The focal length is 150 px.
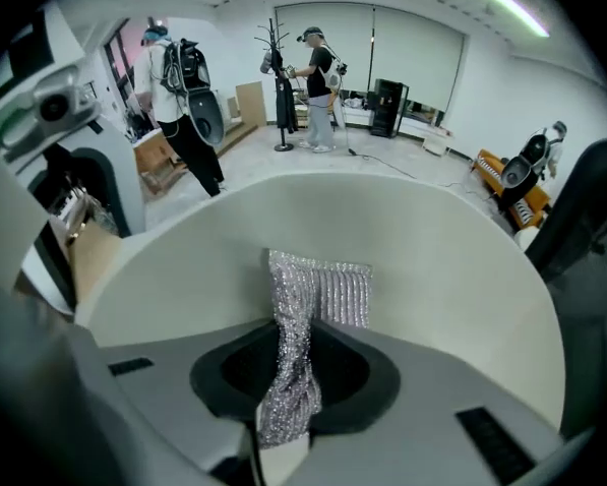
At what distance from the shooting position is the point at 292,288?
0.334 ft

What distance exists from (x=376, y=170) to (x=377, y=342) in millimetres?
2001

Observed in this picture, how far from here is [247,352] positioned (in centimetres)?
6.5

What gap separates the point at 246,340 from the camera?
6.9 cm

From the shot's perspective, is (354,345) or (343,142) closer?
(354,345)

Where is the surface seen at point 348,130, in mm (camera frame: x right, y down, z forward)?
(838, -2093, 2434)

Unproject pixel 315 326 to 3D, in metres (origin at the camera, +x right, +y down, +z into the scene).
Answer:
(0.008, 0.055, 0.093)

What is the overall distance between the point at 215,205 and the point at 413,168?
238.7cm

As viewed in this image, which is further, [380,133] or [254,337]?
[380,133]

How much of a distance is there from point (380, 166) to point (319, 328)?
6.954ft

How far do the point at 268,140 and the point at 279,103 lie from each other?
2.732 feet

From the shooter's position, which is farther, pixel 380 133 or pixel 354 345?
pixel 380 133

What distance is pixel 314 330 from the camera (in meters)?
0.094

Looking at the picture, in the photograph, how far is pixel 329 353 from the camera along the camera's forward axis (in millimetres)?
77

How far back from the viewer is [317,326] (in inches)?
3.64

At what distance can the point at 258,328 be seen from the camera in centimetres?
8.5

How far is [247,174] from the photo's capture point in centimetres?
173.3
